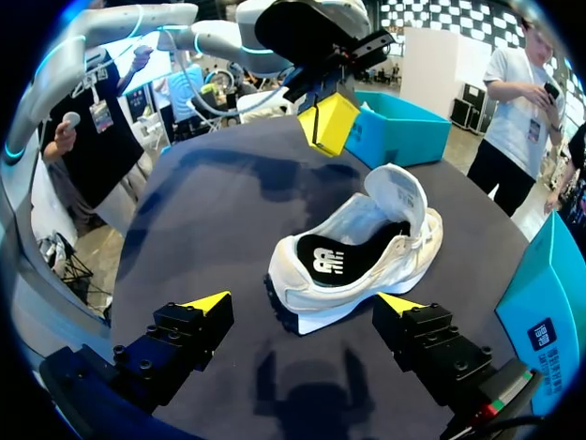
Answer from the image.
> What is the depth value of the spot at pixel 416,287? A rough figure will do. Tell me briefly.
Around 0.24 m.
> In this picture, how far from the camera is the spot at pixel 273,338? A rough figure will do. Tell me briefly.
0.21 m.
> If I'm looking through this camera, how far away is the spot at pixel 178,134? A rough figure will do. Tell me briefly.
Looks like 2.77 m.
